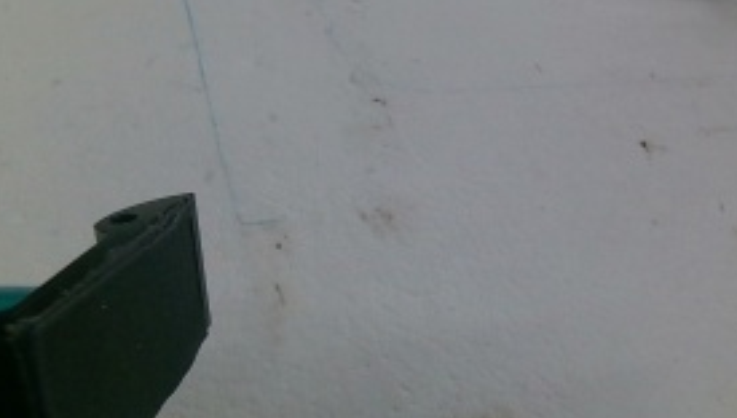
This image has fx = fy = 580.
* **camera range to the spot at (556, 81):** 26 cm
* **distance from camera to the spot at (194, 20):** 23 cm
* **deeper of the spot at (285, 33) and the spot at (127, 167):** The spot at (285, 33)
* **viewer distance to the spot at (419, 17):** 26 cm
